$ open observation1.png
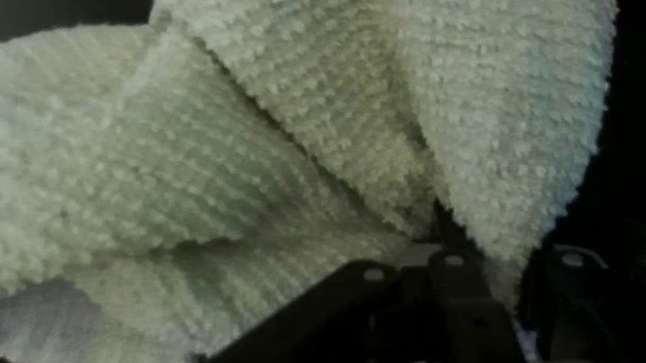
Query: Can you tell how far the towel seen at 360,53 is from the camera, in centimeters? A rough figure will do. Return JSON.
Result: {"answer_cm": 14}
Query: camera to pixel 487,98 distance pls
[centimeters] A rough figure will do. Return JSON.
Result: {"answer_cm": 13}
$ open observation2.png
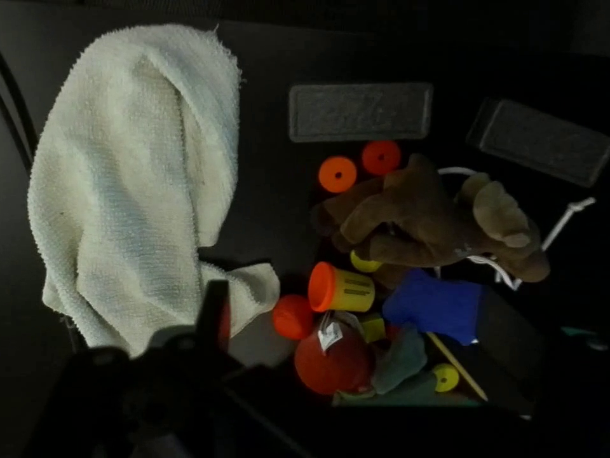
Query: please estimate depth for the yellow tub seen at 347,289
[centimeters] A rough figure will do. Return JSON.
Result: {"answer_cm": 46}
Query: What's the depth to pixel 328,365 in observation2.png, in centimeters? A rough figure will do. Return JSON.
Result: {"answer_cm": 47}
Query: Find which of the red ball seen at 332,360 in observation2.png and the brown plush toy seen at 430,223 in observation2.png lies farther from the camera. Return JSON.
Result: {"answer": "red ball"}
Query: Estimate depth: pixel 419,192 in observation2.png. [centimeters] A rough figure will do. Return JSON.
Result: {"answer_cm": 40}
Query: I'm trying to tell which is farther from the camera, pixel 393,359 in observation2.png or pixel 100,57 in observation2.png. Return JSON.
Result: {"answer": "pixel 393,359 in observation2.png"}
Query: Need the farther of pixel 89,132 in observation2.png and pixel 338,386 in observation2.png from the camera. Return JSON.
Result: {"answer": "pixel 338,386 in observation2.png"}
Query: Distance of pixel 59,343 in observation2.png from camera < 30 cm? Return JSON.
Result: {"answer": false}
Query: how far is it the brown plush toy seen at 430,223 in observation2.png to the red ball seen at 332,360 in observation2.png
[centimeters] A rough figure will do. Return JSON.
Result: {"answer_cm": 17}
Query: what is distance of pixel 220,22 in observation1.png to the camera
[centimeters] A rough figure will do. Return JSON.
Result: {"answer_cm": 14}
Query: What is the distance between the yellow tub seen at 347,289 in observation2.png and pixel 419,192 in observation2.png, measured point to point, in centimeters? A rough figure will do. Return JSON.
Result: {"answer_cm": 12}
